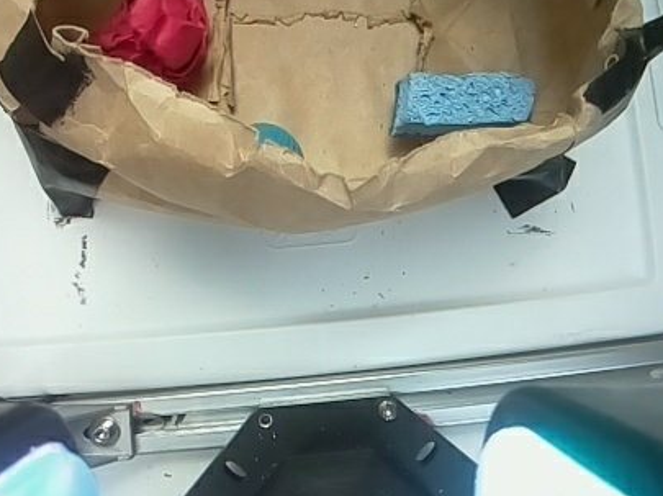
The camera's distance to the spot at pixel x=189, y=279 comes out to 27.7 cm.
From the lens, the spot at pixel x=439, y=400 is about 28.9 cm away.
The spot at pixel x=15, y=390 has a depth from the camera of 26.6 cm.
